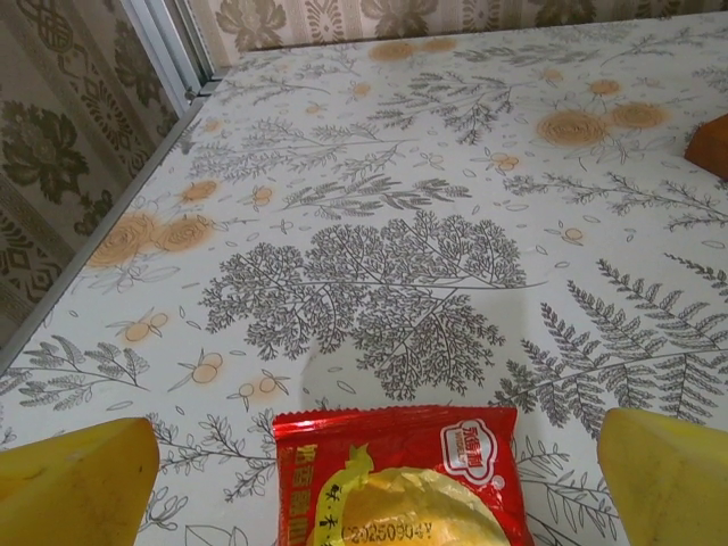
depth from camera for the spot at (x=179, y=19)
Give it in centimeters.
41cm
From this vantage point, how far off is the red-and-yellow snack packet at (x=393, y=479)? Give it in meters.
0.14m
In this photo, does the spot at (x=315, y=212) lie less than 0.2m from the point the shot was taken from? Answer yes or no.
No
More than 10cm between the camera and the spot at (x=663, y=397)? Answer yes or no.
Yes
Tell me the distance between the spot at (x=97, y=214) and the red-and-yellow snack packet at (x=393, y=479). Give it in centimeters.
34cm
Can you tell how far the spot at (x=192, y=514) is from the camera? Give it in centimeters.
15cm
